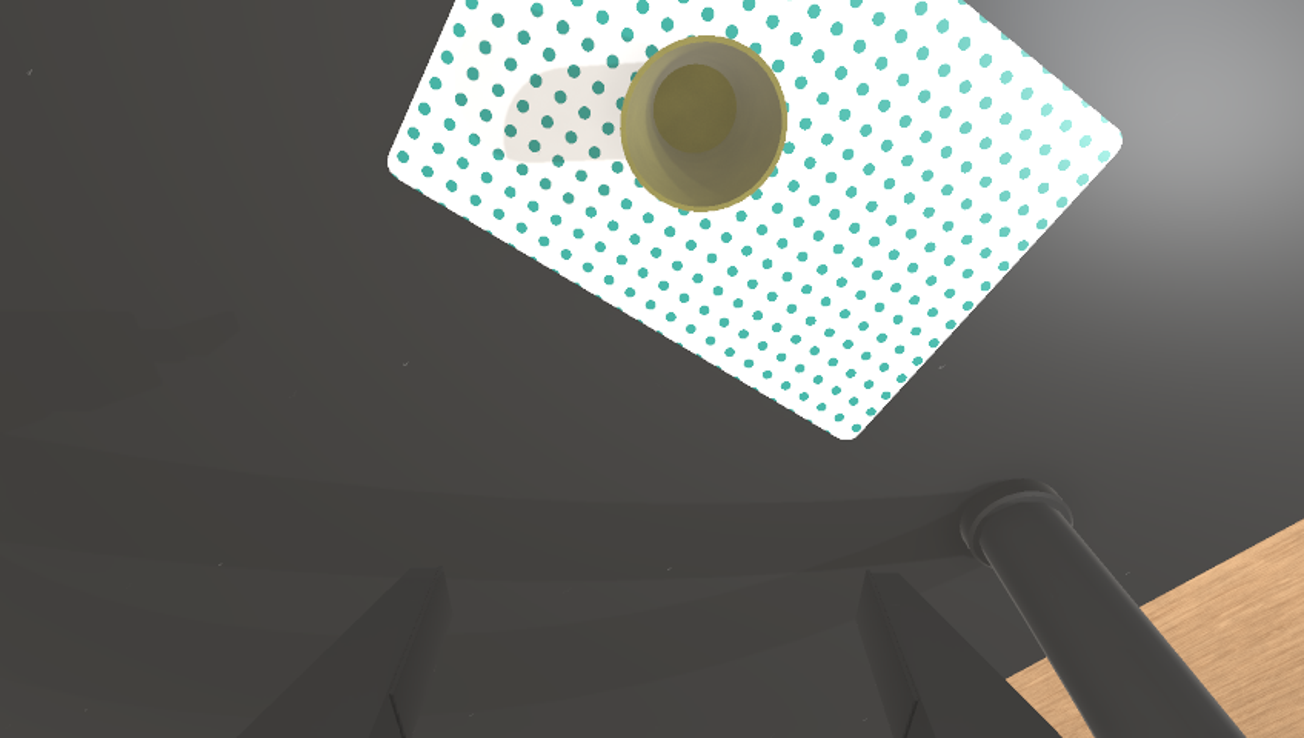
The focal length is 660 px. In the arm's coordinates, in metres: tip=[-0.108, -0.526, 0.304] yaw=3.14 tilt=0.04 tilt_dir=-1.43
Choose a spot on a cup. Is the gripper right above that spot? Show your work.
Cup: pixel (703, 123)
Going straight down, the gripper lands at: (660, 175)
Error right in the image ≈ 0.029 m
Error up in the image ≈ 0.035 m
Image right, in the arm's axes = (cos(yaw), sin(yaw)) = (cos(3.14), sin(3.14)) = (-1.000, 0.002)
Image up, in the arm's axes = (-sin(yaw), cos(yaw)) = (-0.002, -1.000)
Move = error right × image right + error up × image up = 0.029 × (-1.000, 0.002) + 0.035 × (-0.002, -1.000) = (-0.029, -0.035) m
Goal = tip + move = (-0.108, -0.526) + (-0.029, -0.035) = (-0.137, -0.561) m
Length of the move = √((-0.029)² + (-0.035)²) = 0.045 m
Lined up (within 0.02 m)? 0.045 ≥ 0.02, so no
